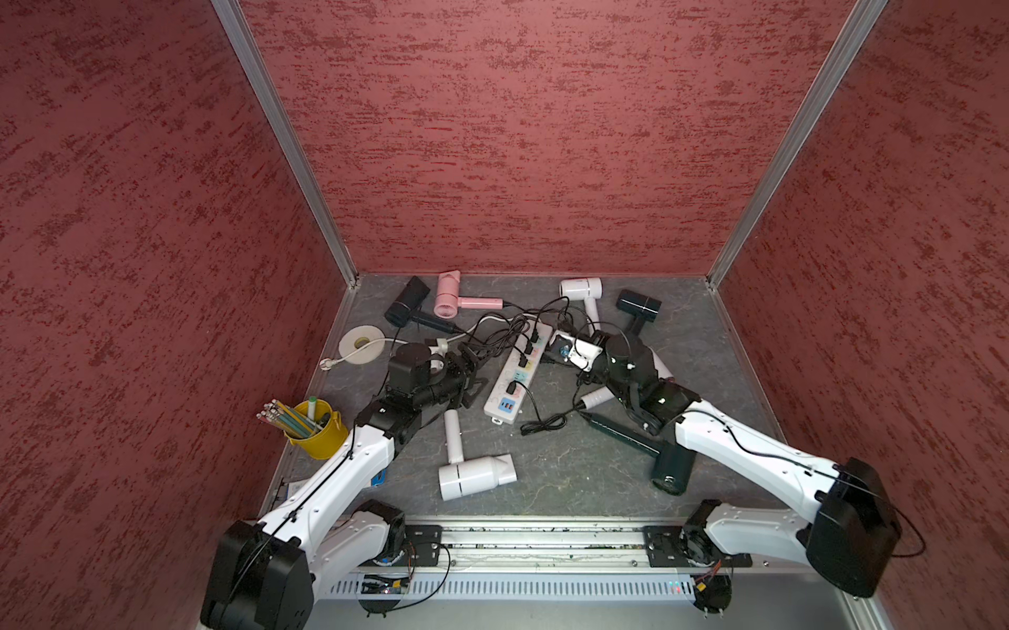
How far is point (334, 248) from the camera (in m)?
1.145
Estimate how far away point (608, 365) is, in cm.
61.7
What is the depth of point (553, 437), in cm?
89.9
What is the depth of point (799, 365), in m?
0.909
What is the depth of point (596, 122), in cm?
87.5
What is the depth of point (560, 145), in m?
0.921
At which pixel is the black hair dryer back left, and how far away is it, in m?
(399, 313), 1.071 m
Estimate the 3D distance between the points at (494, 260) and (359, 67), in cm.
61.3
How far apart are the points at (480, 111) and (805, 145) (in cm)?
76.5
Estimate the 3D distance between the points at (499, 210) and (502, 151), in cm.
17.1
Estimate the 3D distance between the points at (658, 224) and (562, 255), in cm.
29.5
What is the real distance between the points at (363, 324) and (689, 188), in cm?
98.7
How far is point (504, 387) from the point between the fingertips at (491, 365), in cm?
17.6
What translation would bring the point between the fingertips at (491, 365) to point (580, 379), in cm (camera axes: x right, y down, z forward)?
17.5, 1.6, -7.2
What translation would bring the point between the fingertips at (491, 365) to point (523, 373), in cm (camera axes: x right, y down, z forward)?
7.1, 4.5, 18.8
